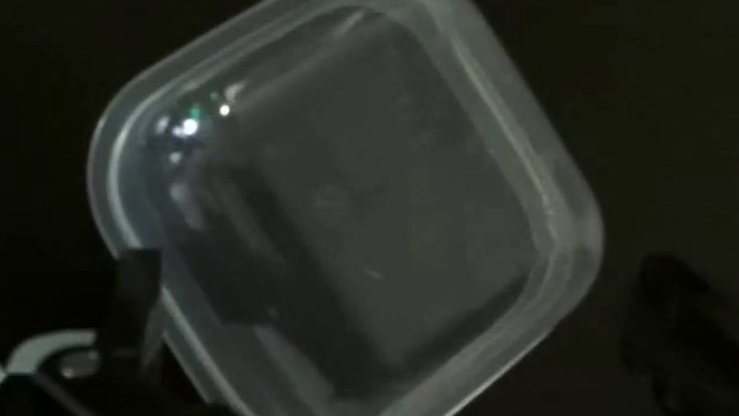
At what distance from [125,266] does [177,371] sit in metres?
0.033

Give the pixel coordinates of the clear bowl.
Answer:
(375, 199)

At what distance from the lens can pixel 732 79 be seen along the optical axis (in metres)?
0.238

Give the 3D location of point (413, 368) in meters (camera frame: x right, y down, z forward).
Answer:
(0.009, 0.033, 0.185)

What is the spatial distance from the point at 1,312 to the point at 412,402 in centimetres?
8.4

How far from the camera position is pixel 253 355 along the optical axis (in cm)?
17.2

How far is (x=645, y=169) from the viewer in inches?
8.78

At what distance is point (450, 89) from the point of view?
19.6cm

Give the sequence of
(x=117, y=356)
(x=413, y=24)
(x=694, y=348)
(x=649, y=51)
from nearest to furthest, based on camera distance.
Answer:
(x=117, y=356) < (x=694, y=348) < (x=413, y=24) < (x=649, y=51)

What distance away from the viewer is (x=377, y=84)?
0.621 feet

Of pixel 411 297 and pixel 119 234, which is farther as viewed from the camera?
pixel 411 297

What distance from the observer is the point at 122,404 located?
0.335 feet

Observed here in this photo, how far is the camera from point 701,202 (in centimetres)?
22.9

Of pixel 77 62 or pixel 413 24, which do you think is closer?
pixel 77 62

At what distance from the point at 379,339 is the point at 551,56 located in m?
0.082

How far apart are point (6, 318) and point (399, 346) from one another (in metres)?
0.080

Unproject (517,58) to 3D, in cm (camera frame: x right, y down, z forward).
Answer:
(3.4, -3.5, 21.1)

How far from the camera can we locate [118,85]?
0.556 feet
